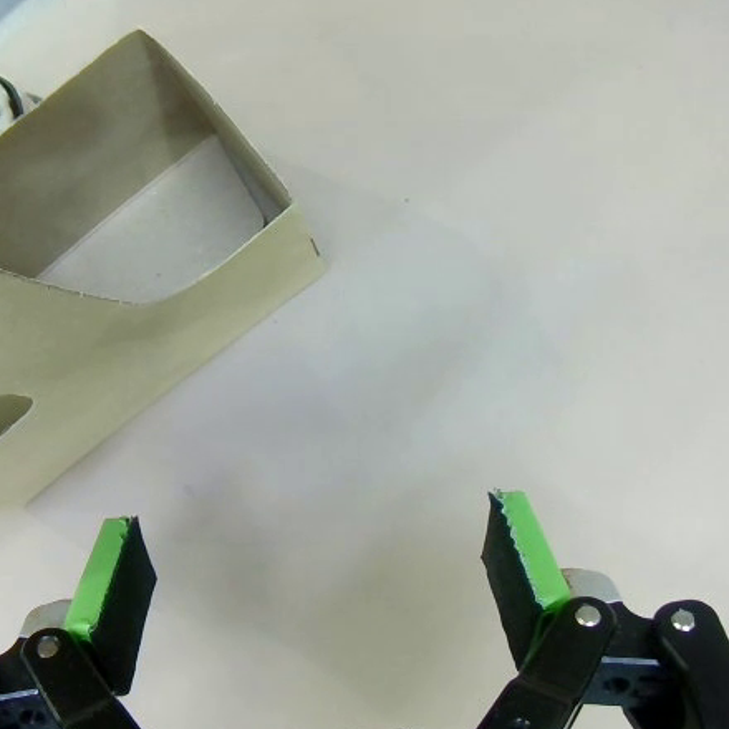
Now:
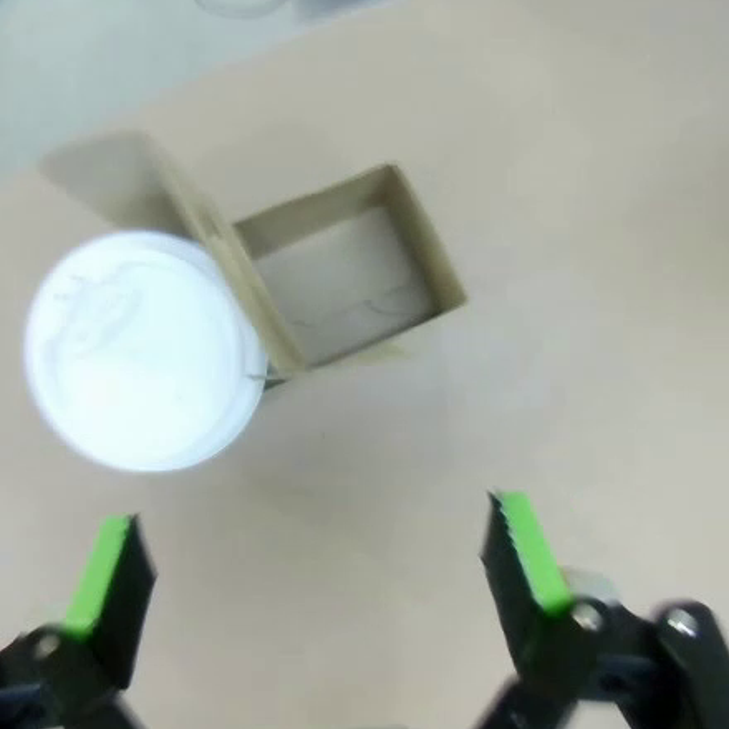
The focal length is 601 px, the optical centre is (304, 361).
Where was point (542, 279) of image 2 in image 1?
[473, 175]
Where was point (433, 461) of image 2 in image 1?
[364, 495]
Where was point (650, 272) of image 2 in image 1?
[637, 130]
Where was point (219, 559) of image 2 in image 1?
hidden
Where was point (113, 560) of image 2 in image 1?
on the gripper
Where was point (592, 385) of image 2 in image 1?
[596, 318]
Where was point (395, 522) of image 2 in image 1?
[327, 600]
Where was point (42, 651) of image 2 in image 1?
on the gripper
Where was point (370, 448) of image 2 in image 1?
[262, 493]
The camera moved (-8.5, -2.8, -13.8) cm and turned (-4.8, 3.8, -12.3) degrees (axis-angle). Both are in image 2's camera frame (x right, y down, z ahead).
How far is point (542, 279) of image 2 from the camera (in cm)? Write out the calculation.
Match in image 1: (473, 175)
Lens distortion: too large to triangulate
Estimated depth ~ 37.5 cm
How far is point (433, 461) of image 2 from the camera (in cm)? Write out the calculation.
Match in image 1: (364, 495)
Lens distortion: small
Without the rotation = (364, 495) rotated by (4.8, -3.8, 12.3) degrees = (300, 448)
Shift in x = 300 - 433 = -133 px
Pixels from centre = 300 - 304 = -4 px
Depth = (focal length * move right - pixels from centre * move ahead) / shift = (601 * (-8.5) - (-4) * (-13.8)) / (-133) = (-5108.5 - 55.2) / (-133) = -5163.7 / (-133) = 38.8 cm
